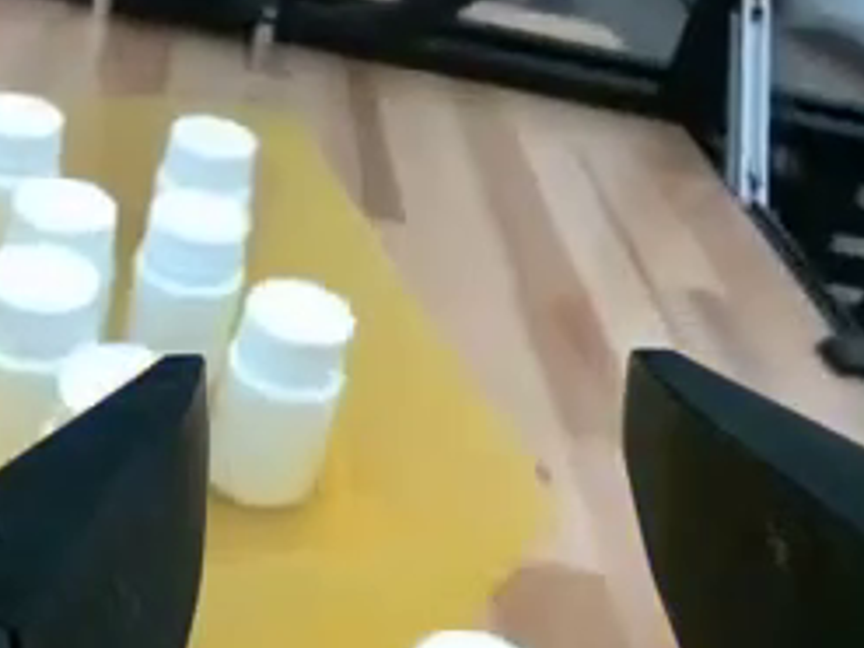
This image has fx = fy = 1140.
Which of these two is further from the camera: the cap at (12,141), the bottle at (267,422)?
the cap
